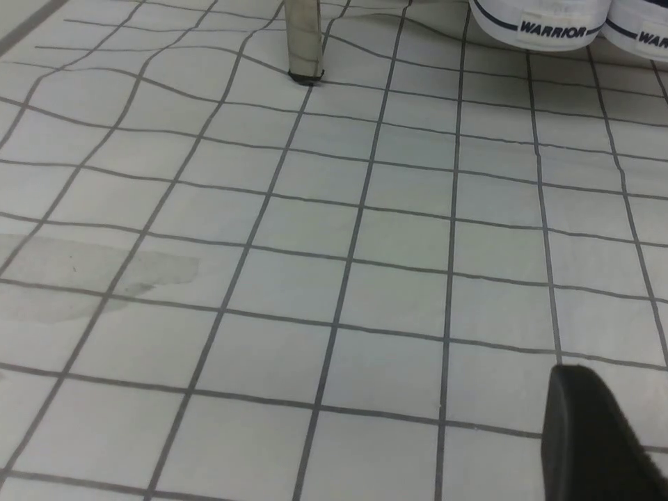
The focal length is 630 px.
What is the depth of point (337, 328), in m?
0.267
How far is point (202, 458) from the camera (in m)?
0.221
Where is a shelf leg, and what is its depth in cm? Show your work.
Position in the image: (304, 37)
Endpoints: (287, 43), (322, 41)
Size in pixels = sqrt((322 - 287)**2 + (43 - 41)**2) = 35 px
True size ~ 2.1 cm
Distance from the camera = focal length * true size / size in pixels = 630 * 2.1 / 35 = 37.8 cm
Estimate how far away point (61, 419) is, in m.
0.228
